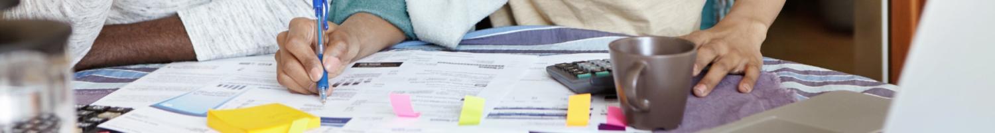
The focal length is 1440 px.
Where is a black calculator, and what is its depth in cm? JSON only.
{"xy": [585, 76], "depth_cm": 221.6}
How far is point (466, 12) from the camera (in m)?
2.740
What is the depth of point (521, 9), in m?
2.909
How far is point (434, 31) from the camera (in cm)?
268.4
